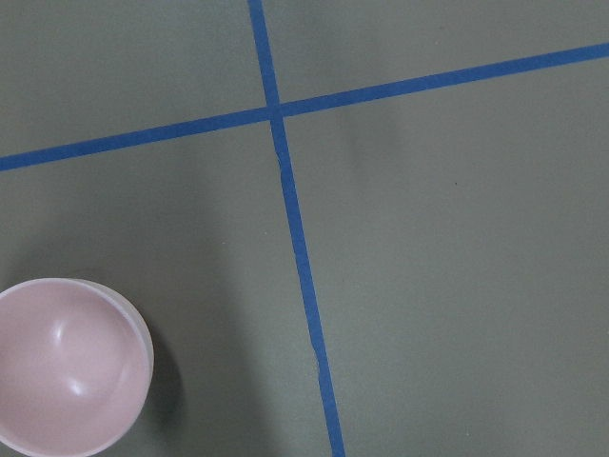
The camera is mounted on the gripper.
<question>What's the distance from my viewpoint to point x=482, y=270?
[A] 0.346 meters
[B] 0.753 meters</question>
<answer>A</answer>
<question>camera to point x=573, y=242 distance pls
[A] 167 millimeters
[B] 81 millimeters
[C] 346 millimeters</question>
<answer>C</answer>
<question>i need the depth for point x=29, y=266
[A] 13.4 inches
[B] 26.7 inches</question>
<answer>A</answer>
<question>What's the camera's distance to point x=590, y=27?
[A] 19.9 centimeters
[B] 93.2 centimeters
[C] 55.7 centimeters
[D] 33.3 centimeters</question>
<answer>D</answer>
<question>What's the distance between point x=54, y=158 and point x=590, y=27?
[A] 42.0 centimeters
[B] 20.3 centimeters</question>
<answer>A</answer>
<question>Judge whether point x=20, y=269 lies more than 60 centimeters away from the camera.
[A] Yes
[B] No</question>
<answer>B</answer>
